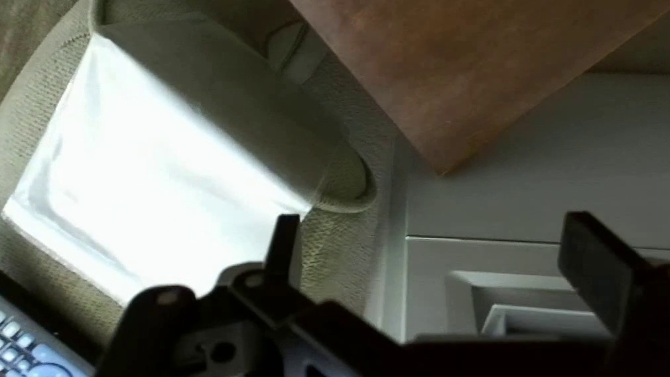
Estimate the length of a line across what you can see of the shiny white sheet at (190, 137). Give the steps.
True size ≈ 18.2 cm
Edge pixels: (90, 280), (251, 52)
Size in pixels = sqrt((251 - 90)^2 + (280 - 52)^2) = 279 px
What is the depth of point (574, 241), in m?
0.15
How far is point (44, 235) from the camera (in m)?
0.27
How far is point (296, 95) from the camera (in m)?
0.36
